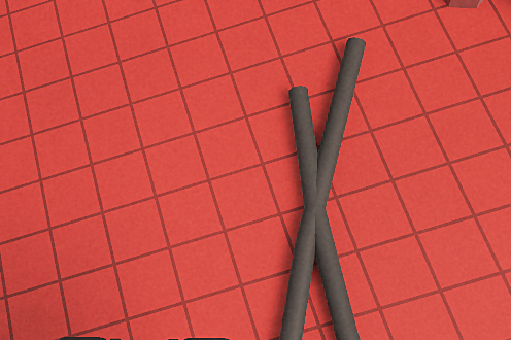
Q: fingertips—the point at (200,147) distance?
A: 7.9 centimetres
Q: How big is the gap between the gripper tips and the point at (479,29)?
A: 13.4 centimetres
